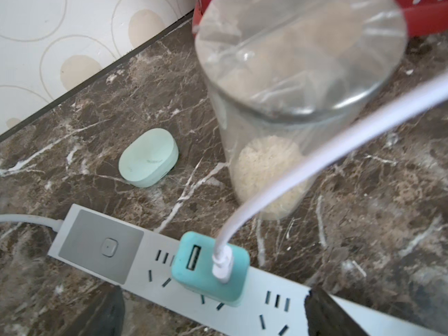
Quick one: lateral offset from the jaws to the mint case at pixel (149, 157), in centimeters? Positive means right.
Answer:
-6.0
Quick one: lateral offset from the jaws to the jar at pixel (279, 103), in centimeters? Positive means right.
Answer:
1.9
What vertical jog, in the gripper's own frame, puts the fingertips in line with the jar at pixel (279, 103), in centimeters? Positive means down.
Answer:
-7.2
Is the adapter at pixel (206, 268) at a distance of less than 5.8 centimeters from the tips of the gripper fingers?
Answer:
yes
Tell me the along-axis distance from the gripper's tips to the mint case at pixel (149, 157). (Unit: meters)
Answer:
0.138
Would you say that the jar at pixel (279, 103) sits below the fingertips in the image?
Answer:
no
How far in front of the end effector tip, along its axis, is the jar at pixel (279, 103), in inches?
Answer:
0.3
